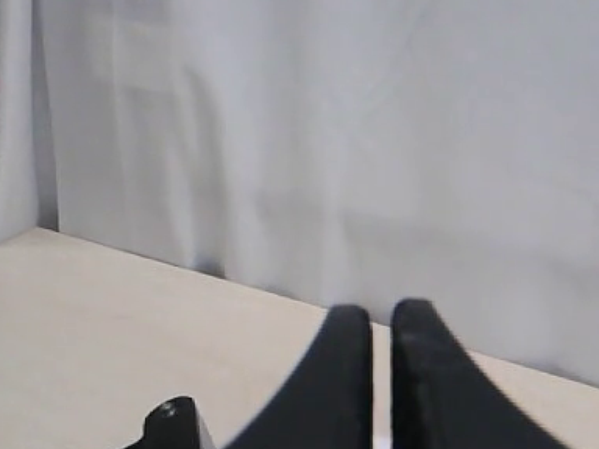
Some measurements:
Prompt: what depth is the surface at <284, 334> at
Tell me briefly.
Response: The surface at <284, 334> has a depth from the camera of 82.0 centimeters.

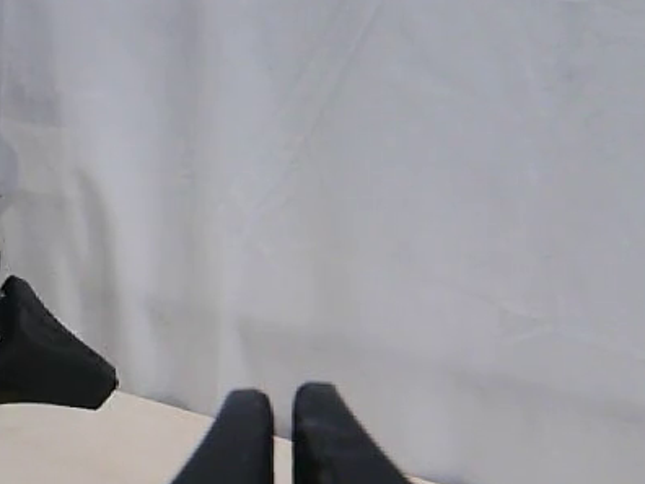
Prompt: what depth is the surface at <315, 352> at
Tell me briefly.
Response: The surface at <315, 352> has a depth from the camera of 79.4 centimeters.

